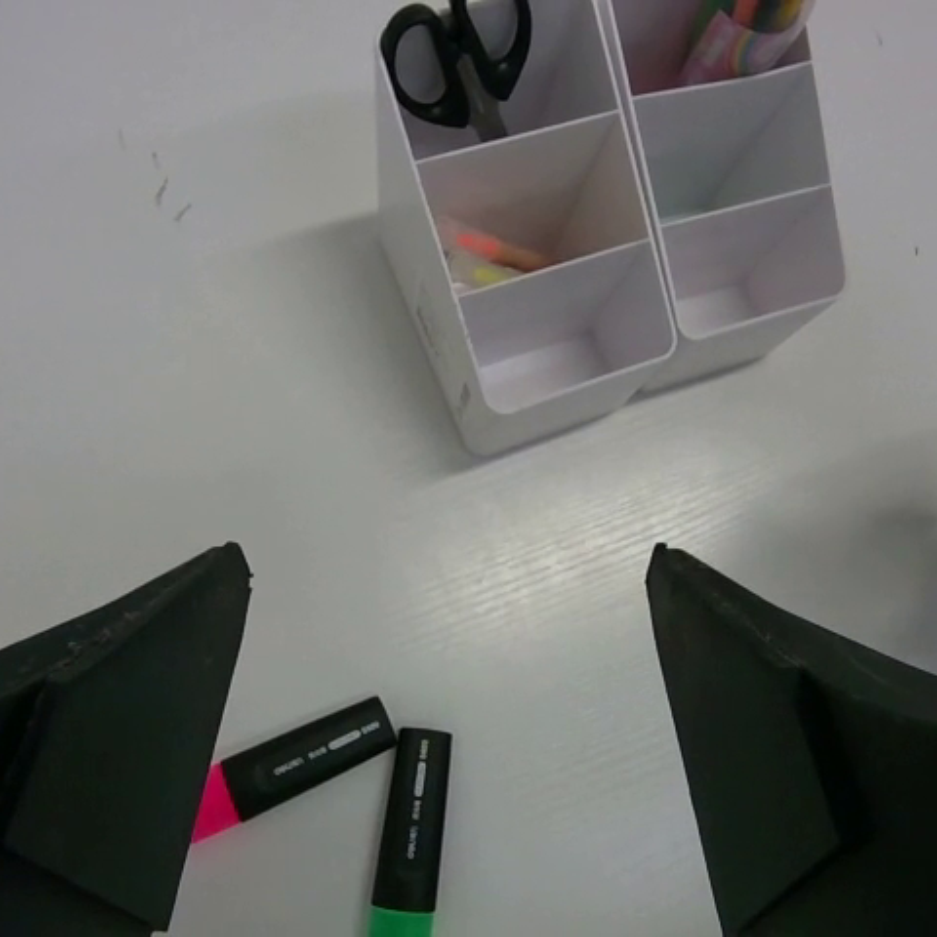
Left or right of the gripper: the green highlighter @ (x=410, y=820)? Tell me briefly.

I'm going with left.

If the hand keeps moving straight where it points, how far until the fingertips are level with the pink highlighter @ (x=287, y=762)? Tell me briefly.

Roughly 33 mm ahead of the tips.

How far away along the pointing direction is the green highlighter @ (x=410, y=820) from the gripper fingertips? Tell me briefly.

It's 14 mm.

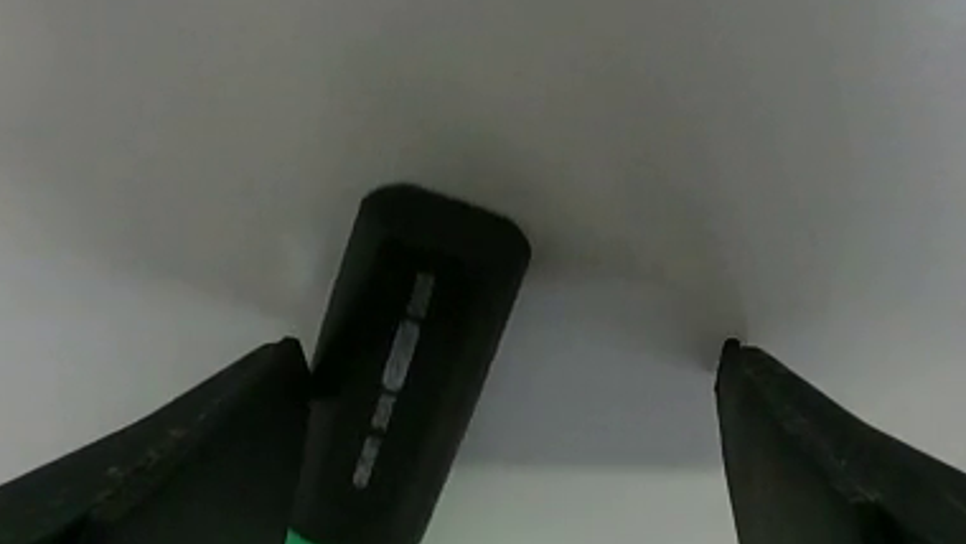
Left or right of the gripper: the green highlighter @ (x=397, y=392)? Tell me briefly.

I'm going with left.

